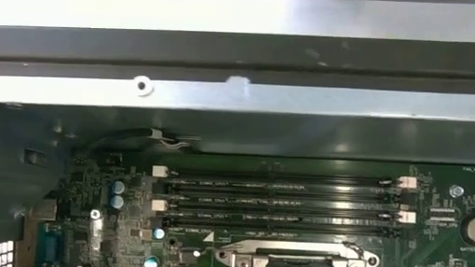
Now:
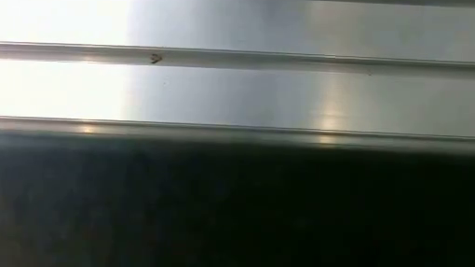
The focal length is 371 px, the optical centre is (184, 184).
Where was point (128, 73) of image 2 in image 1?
hidden
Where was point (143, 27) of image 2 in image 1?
[264, 22]
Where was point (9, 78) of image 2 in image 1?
hidden
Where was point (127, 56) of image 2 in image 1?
hidden
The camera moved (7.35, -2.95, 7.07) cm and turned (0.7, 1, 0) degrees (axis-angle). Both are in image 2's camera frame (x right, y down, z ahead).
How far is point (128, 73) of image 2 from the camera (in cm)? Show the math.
Same point in image 1: hidden, so can't triangulate
Estimated depth ≈ 19.5 cm
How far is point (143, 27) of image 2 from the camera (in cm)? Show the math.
Same point in image 1: (264, 22)
Lens distortion: small
Without the rotation = (264, 22) rotated by (-0.7, -1, 0) degrees = (257, 28)
Disparity in x = 257 - 143 = 114 px
Pixels from centre = 257 - 184 = 73 px
Depth = (focal length × move right - pixels from centre × move ahead) / disparity = (371 × 7.35 - 73 × 7.07) / 114 = (2726.85 - 516.11) / 114 = 2210.74 / 114 = 19.4 cm
